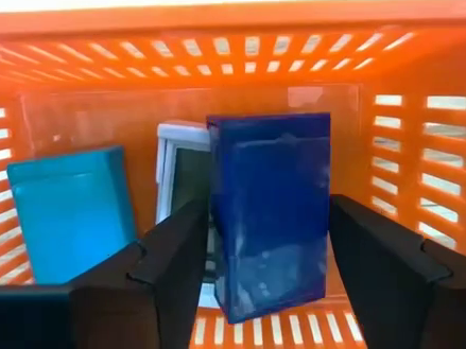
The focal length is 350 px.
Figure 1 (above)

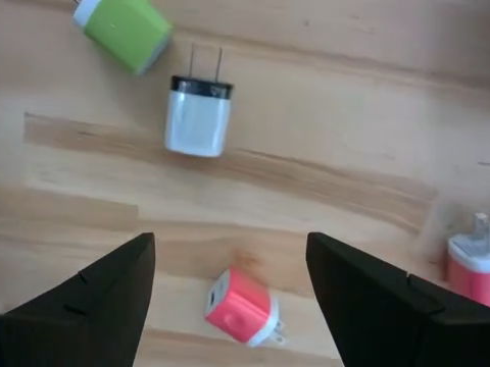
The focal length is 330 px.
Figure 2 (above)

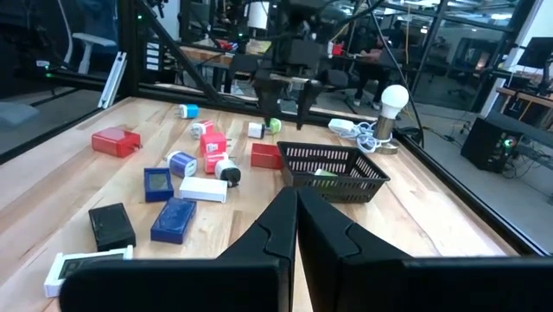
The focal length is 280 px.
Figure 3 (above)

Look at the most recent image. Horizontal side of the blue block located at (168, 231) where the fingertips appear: right
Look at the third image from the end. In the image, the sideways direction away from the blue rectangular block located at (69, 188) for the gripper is right.
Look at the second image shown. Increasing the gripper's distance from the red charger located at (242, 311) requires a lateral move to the left.
